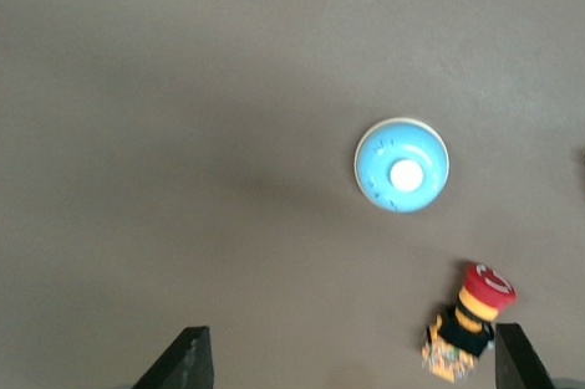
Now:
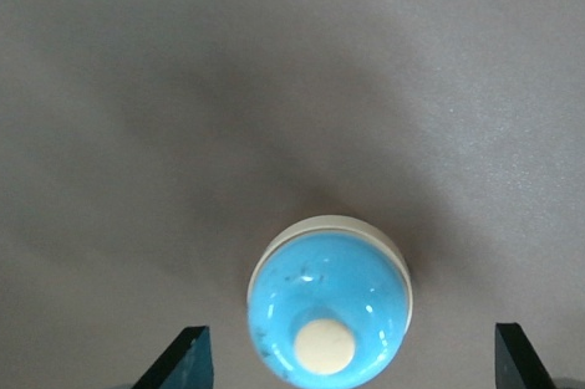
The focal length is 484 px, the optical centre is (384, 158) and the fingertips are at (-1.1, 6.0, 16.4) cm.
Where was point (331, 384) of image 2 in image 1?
[410, 202]
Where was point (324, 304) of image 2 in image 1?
[400, 156]
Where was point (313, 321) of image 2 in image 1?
[396, 163]
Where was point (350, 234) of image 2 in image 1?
[400, 122]
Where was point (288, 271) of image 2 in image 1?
[375, 147]
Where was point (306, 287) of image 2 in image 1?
[387, 151]
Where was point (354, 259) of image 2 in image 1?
[407, 132]
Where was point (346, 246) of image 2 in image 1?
[401, 127]
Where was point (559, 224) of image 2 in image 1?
[513, 77]
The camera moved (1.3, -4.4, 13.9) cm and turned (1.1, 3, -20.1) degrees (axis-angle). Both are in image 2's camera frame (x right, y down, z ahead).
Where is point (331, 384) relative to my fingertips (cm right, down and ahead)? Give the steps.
In image 1: (410, 202)
Lens distortion: small
With the camera's turn undone = (410, 202) rotated by (-1.1, -3, 20.1) degrees = (367, 213)
Shift in y = 213 - 384 = -171 px
Pixels from centre = 213 - 158 = 55 px
Depth = (focal length * move down - pixels from centre * move ahead) / shift = (484 * (-4.4) - 55 * 13.9) / (-171) = (-2129.6 - 764.5) / (-171) = -2894.1 / (-171) = 16.9 cm
Right of the camera = (x - centre x) * depth / focal length = (331 - 384) * 16.9 / 484 = -1.9 cm
Down from the camera = (y - centre y) * depth / focal length = (384 - 158) * 16.9 / 484 = 7.9 cm
Offset = (right, down, depth) - fingertips = (-1.9, 7.9, 16.9) - (-1.1, 6.0, 16.4) = (-0.8, 1.9, 0.5) cm
Between the fingers? no
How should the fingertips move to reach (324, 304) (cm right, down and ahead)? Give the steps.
In image 1: (400, 156)
Lens distortion: small
With the camera's turn undone = (400, 156) rotated by (-1.1, -3, 20.1) degrees = (373, 166)
Shift in y = 166 - 304 = -138 px
Pixels from centre = 166 - 158 = 8 px
Depth = (focal length * move down - pixels from centre * move ahead) / shift = (484 * (-4.4) - 8 * 13.9) / (-138) = (-2129.6 - 111.2) / (-138) = -2240.8 / (-138) = 16.2 cm
Right of the camera = (x - centre x) * depth / focal length = (324 - 384) * 16.2 / 484 = -2.0 cm
Down from the camera = (y - centre y) * depth / focal length = (304 - 158) * 16.2 / 484 = 4.9 cm
Offset = (right, down, depth) - fingertips = (-2.0, 4.9, 16.2) - (-1.1, 6.0, 16.4) = (-0.9, -1.1, -0.2) cm
Between the fingers? maybe
